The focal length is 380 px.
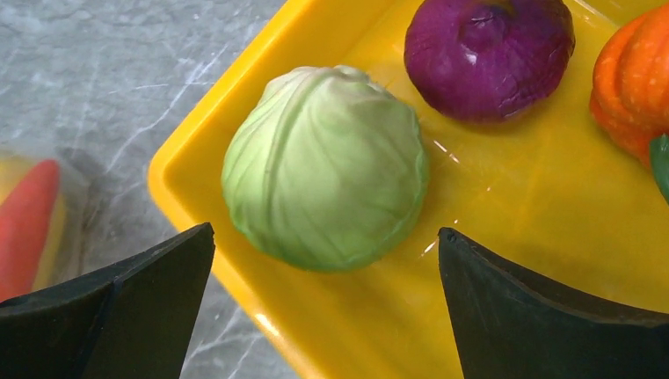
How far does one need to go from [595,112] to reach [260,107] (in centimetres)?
15.5

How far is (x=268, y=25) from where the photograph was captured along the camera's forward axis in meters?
0.185

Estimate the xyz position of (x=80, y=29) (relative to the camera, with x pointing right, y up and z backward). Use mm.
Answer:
(-199, 125, -296)

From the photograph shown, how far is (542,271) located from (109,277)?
0.200 m

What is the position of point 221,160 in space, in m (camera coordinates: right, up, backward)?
(-0.065, 0.017, -0.222)

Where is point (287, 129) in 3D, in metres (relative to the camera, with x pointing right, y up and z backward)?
(-0.019, 0.024, -0.154)

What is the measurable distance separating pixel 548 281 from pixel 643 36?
0.372 feet

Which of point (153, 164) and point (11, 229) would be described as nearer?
point (153, 164)

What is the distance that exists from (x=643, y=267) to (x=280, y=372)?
0.686ft

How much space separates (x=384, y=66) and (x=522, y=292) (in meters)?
0.176

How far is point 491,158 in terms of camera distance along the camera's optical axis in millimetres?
212

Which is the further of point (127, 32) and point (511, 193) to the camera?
point (127, 32)

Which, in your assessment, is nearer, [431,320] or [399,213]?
[399,213]

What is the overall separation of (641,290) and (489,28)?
152 millimetres

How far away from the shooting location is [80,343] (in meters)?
0.074

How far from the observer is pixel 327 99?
0.154 metres

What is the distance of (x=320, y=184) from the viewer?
0.491ft

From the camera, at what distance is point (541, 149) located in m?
0.205

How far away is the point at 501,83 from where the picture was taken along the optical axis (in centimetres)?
16.8

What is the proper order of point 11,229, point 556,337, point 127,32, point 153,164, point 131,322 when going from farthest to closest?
point 127,32 → point 11,229 → point 153,164 → point 131,322 → point 556,337

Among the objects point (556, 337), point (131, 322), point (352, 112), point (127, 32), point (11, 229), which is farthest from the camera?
point (127, 32)

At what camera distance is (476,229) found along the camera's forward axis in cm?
21.2

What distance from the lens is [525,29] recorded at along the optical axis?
0.161 metres
